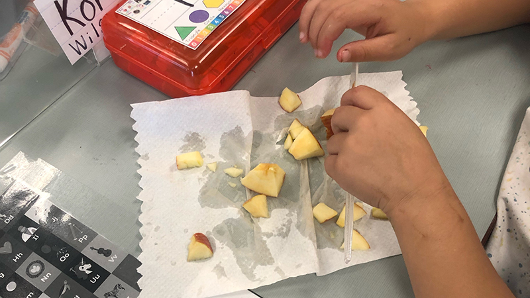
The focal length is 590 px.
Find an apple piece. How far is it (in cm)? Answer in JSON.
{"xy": [265, 179], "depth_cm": 51.3}
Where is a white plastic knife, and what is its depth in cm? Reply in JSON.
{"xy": [350, 196], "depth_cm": 47.8}
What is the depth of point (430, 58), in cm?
60.0
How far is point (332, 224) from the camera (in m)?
0.51
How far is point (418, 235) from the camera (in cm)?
45.4
